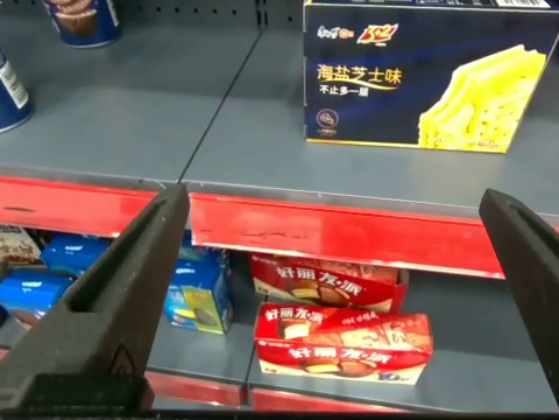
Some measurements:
which farther the spot at x=83, y=323 vs the navy cracker box at x=422, y=76 ... the navy cracker box at x=422, y=76
distance camera to the spot at x=341, y=173 ... 271 mm
closer: the spot at x=7, y=37 or the spot at x=473, y=237 ... the spot at x=473, y=237
depth of the spot at x=254, y=42 ... 432 mm
distant one of the spot at x=185, y=305, the spot at x=381, y=196 ... the spot at x=185, y=305
the spot at x=254, y=42 to the navy cracker box at x=422, y=76 dist ... 245 mm
